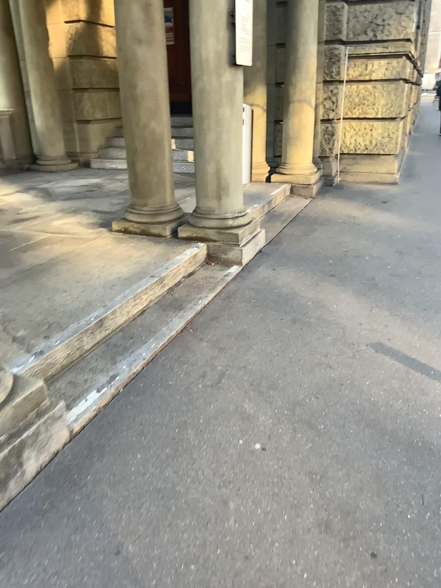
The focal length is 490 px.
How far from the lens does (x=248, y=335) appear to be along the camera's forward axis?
3006mm

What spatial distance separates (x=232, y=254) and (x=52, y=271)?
4.78 feet

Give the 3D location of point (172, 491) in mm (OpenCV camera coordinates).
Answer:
(-181, 780, 1875)

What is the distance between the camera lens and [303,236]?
15.8ft

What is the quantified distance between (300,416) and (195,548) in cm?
85

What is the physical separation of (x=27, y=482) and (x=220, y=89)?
3.11 metres

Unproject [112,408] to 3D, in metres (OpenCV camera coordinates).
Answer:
(-0.51, 0.57, 2.32)

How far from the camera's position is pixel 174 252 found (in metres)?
3.94

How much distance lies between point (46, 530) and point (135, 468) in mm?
397

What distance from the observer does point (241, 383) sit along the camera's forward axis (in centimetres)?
254

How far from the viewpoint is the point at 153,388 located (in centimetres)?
249

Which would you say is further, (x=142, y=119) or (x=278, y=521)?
(x=142, y=119)

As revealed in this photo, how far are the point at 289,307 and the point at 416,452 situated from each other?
1.46m

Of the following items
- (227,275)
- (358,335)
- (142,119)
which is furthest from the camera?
(142,119)

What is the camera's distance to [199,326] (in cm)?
311

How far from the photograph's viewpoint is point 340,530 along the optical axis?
5.61 ft

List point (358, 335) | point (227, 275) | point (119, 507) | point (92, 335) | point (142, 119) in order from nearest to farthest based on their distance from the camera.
point (119, 507), point (92, 335), point (358, 335), point (227, 275), point (142, 119)

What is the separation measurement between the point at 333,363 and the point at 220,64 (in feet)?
8.11

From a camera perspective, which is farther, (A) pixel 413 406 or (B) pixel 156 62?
(B) pixel 156 62

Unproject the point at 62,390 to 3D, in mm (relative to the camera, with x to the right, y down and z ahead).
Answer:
(-718, 469, 2234)

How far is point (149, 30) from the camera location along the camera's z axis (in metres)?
3.95

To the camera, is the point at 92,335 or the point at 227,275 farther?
the point at 227,275

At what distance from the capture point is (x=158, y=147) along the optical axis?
14.0ft
